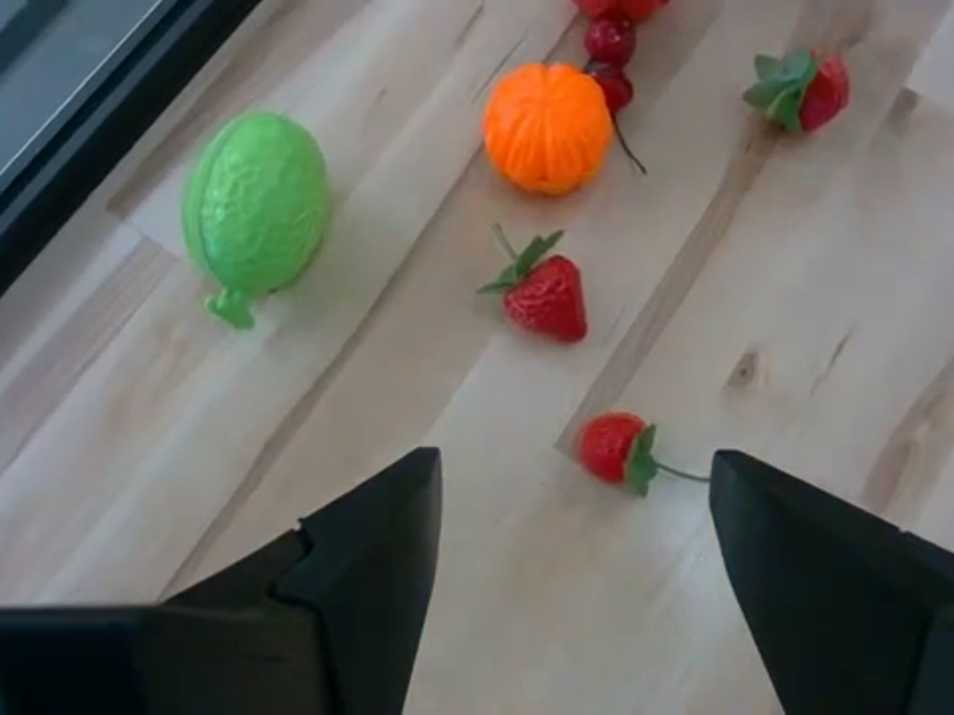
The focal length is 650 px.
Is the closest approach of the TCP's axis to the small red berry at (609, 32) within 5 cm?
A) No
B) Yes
A
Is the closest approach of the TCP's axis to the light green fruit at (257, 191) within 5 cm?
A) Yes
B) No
B
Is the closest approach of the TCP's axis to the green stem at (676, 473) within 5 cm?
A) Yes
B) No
B
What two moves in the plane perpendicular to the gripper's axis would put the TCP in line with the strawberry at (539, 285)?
Left: 0.3 cm and up: 0.1 cm.
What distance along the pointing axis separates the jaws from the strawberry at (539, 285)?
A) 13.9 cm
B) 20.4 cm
A
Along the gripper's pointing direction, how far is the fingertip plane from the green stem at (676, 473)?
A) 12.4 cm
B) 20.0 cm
A
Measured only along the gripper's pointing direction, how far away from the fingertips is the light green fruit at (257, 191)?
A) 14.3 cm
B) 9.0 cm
A
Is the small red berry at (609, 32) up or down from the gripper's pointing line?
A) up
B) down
A
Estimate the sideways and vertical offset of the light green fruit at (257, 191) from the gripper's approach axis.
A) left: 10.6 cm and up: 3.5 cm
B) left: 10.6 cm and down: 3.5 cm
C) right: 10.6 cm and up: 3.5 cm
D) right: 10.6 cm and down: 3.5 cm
A
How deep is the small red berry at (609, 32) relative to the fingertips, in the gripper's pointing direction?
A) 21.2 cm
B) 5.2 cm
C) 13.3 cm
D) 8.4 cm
A
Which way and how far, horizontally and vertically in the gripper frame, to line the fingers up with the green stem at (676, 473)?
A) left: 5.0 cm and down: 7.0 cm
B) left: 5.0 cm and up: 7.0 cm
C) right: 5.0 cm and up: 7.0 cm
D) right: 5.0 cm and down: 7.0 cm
D
